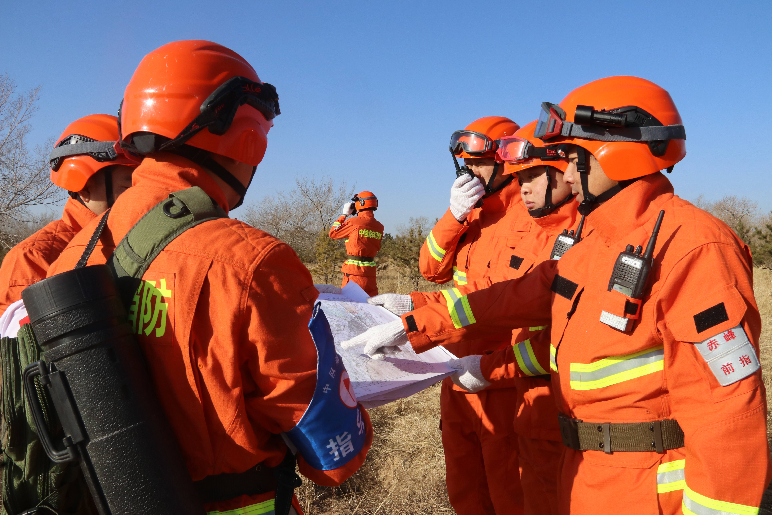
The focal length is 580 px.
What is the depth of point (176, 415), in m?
0.92
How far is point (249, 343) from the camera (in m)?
0.92
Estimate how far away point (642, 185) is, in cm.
129.1
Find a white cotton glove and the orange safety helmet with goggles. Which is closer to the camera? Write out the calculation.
White cotton glove: pixel (380, 340), depth: about 150.5 cm
Orange safety helmet with goggles: pixel (187, 116), depth: about 101.6 cm
Depths: 101.6 < 150.5
Answer: orange safety helmet with goggles
